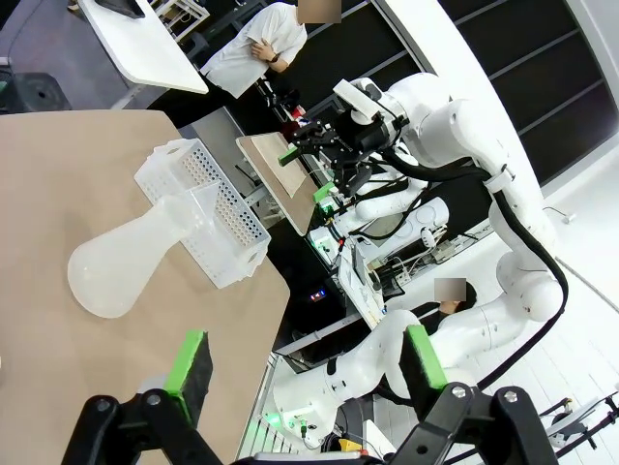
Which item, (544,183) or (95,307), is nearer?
(95,307)

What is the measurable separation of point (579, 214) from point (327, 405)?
4.02 metres

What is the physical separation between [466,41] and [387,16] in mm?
1019

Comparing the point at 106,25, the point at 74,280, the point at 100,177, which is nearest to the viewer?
the point at 74,280

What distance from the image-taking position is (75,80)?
1938 millimetres

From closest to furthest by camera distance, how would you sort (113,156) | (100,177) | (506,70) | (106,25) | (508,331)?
(100,177) < (113,156) < (508,331) < (106,25) < (506,70)

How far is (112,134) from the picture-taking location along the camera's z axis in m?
0.58

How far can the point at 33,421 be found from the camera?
0.22 metres

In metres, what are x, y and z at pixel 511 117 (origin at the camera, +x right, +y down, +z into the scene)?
(2.566, -1.524, 3.732)

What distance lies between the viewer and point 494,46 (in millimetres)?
3458

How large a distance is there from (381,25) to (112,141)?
166.96 inches

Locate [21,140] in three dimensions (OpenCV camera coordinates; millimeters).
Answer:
(-405, -138, 362)

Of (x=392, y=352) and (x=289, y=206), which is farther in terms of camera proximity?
(x=289, y=206)

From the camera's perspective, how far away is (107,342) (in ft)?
1.18

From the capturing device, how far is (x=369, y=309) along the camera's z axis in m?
2.04

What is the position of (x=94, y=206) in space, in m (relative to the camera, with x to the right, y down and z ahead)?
(-0.320, -0.047, 0.455)

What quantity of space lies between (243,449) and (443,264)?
430.7cm

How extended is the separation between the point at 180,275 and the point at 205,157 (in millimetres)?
312

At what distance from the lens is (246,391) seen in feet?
1.77

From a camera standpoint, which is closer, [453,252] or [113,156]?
[113,156]

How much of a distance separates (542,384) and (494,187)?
7.748ft

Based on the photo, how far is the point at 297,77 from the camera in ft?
13.58

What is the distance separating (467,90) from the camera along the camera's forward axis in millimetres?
3670
